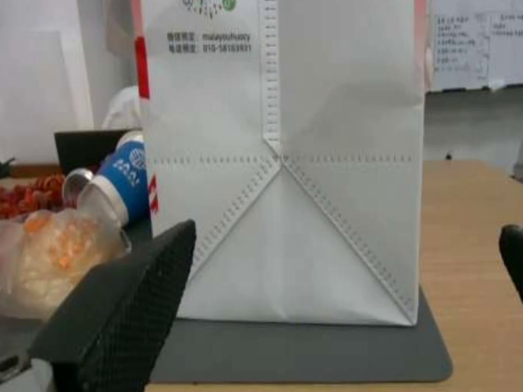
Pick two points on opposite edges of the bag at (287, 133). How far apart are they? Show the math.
Real size ≈ 19.0 cm
Endpoints: (144, 133), (422, 133)
Apparent size = 422 - 144 = 278 px
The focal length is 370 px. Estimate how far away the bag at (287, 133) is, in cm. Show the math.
Distance from the camera = focal length * real size / apparent size = 370 * 19.0 / 278 = 25.3 cm
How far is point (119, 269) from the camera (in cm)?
9.0
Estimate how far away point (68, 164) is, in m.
0.731
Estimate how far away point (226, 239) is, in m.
0.268
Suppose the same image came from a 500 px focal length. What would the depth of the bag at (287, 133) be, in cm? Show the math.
Distance from the camera = focal length * real size / apparent size = 500 * 19.0 / 278 = 34.2 cm
